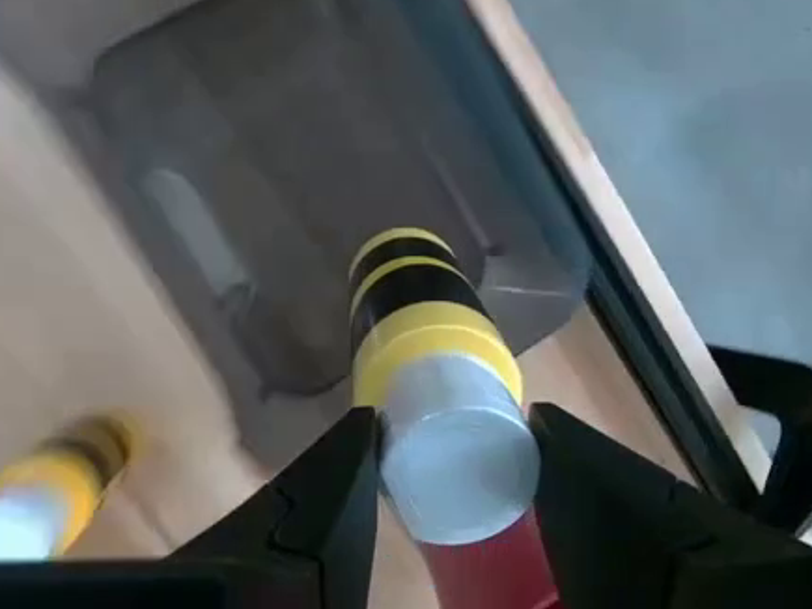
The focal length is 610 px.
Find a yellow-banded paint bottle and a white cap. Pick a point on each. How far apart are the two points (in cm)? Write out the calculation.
Yellow-banded paint bottle: at (21, 525), depth ≈ 18.0 cm
White cap: at (460, 462), depth ≈ 9.8 cm
Gap across the image ≈ 13.0 cm
Depth gap = 18.0 - 9.8 = 8.2 cm
Distance = √(gap across the image² + depth gap²) = √(13.0² + 8.2²) = 15.4 cm
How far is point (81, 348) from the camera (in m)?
0.263
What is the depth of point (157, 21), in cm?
25.8
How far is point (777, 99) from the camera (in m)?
1.243
